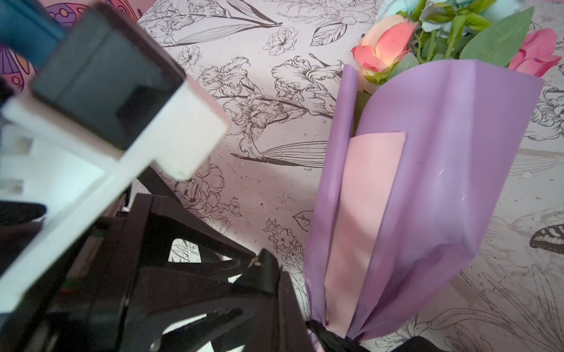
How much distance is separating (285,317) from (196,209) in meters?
0.215

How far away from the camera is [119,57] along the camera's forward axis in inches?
1.97

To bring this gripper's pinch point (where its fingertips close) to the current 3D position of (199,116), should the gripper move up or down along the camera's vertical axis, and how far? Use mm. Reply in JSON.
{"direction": "up", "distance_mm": 67}

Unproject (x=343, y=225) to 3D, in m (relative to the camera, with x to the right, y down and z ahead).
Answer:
(0.052, 0.040, 0.155)

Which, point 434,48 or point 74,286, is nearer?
point 74,286

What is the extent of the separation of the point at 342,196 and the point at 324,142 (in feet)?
0.344

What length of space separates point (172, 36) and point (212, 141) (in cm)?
45.6

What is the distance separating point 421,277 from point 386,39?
9.18 inches

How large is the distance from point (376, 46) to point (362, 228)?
0.212 metres

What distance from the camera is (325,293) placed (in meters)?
0.151

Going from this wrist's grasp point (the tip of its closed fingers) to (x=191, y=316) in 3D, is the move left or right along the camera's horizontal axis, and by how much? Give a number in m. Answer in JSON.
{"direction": "left", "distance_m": 0.036}

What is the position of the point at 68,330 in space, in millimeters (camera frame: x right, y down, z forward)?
(-66, 47, 63)

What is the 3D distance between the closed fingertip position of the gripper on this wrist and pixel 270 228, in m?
0.134

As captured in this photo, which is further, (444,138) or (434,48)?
(434,48)

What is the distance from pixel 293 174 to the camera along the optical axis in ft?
0.811

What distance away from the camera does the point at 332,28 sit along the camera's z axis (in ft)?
1.077

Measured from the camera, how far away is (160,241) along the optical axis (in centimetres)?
11.7

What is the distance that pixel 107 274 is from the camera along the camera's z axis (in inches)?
2.99

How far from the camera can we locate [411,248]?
159 mm

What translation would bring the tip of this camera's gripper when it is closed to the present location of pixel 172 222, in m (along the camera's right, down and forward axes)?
(-0.060, -0.023, 0.021)

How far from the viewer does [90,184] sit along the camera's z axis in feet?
0.209

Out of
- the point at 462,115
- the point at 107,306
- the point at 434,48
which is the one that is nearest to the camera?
the point at 107,306

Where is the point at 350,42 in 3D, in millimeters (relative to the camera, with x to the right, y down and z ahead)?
(115, -189, 310)

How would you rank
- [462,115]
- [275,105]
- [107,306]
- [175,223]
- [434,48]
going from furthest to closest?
[275,105]
[434,48]
[462,115]
[175,223]
[107,306]

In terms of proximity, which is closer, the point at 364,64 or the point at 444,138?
the point at 444,138

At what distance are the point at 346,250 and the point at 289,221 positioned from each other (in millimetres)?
89

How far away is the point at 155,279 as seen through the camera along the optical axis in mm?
82
